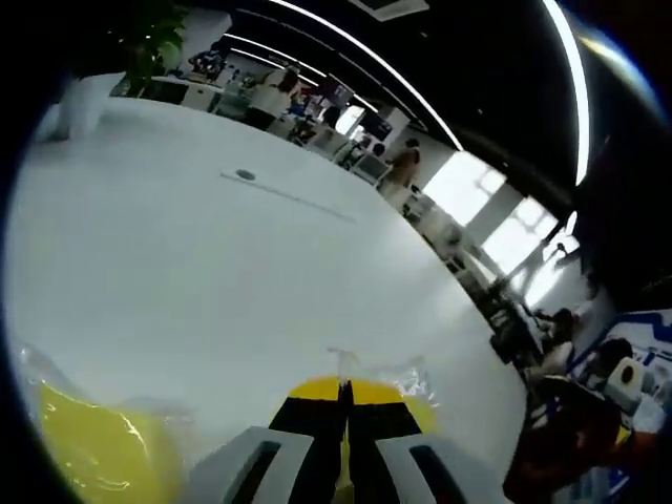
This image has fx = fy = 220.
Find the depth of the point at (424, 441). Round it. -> approx. 5 cm
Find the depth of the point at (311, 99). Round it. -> approx. 234 cm
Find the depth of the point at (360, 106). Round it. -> approx. 534 cm
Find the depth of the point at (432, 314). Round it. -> approx. 38 cm
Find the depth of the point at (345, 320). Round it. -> approx. 23 cm
